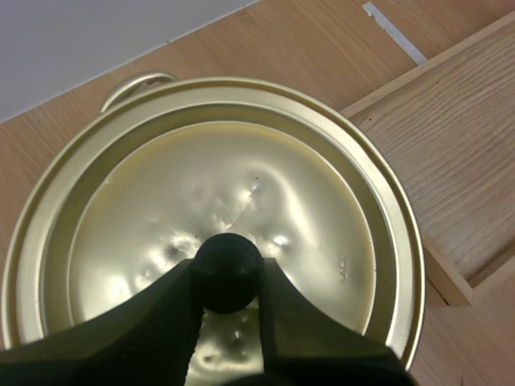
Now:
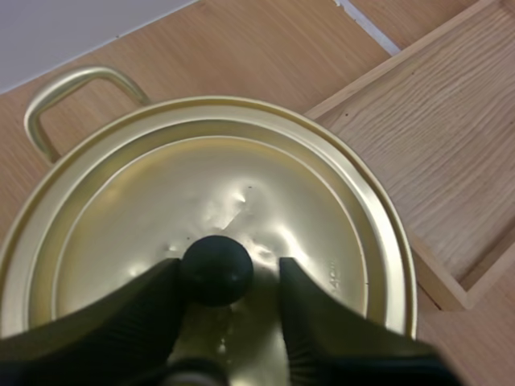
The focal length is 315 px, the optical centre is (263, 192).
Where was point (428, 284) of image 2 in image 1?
[437, 279]
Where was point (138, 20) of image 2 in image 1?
[186, 27]
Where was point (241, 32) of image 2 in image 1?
[276, 40]
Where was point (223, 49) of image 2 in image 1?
[259, 55]
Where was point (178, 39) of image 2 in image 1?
[220, 45]
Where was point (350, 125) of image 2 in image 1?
[373, 129]
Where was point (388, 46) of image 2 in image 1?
[415, 55]
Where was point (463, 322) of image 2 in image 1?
[470, 319]
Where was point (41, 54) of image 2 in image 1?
[103, 56]
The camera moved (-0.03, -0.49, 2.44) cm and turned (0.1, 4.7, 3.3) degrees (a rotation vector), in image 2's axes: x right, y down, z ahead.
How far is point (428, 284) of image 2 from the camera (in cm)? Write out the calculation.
In image 1: (437, 279)
Lens distortion: small
With the camera's turn undone = (437, 279) rotated by (-0.1, -4.7, -3.3) degrees = (409, 267)
Parallax in x = 409 - 428 = -19 px
Pixels from centre = 409 - 263 = 146 px
Depth = (focal length × move right - pixels from centre × move ahead) / parallax = (315 × (-0.03) - 146 × 2.44) / (-19) = (-9.45 - 356.24) / (-19) = -365.69 / (-19) = 19.2 cm
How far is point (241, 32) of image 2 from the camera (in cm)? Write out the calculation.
In image 1: (276, 40)
Lens distortion: small
With the camera's turn undone = (276, 40) rotated by (-0.1, -4.7, -3.3) degrees = (241, 41)
Parallax in y = 41 - 32 = 9 px, too small to triangulate
Depth ≈ 26.2 cm
